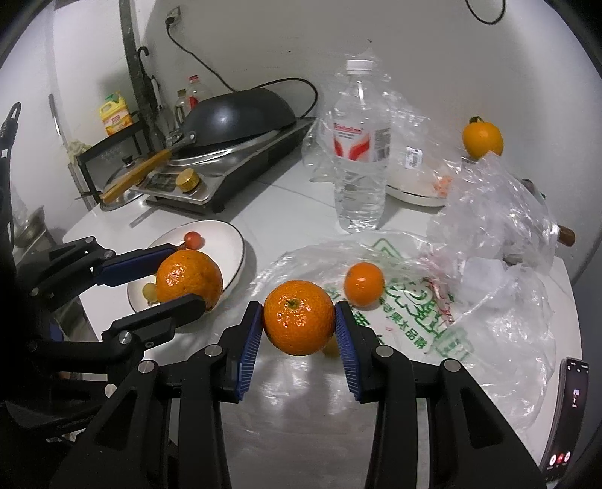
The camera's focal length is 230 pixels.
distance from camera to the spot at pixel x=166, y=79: 70.6 cm.
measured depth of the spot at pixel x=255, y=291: 21.1 cm.
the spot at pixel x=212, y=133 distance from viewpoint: 42.2 cm.
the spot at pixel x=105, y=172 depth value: 84.4 cm.
